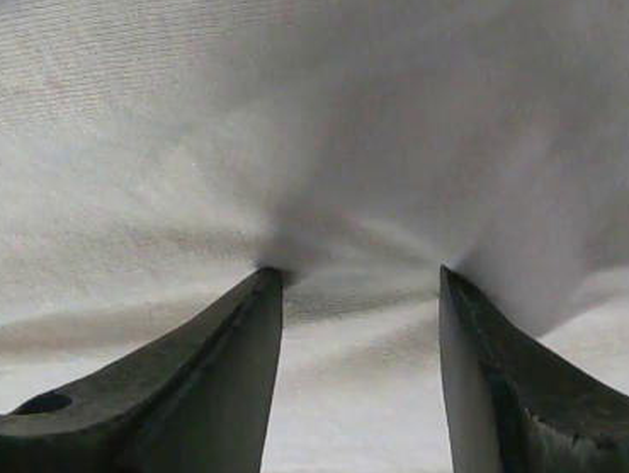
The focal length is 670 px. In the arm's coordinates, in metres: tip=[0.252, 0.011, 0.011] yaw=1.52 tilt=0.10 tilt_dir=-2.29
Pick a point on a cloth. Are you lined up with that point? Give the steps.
Cloth: at (570, 50)
Where the gripper would land: (359, 279)
Gap right in the image: about 0.035 m
Gap up in the image: about 0.060 m
Image right, in the arm's axes = (cos(yaw), sin(yaw)) = (cos(1.52), sin(1.52)) = (0.051, 0.999)
Image up, in the arm's axes = (-sin(yaw), cos(yaw)) = (-0.999, 0.051)
Move = gap right * image right + gap up * image up = 0.035 * (0.051, 0.999) + 0.060 * (-0.999, 0.051) = (-0.058, 0.038) m
Goal = tip + move = (0.252, 0.011) + (-0.058, 0.038) = (0.194, 0.049) m
Length of the move = sqrt((-0.058)^2 + 0.038^2) = 0.069 m
Lined up (within 0.02 m)? 0.069 >= 0.02, so no
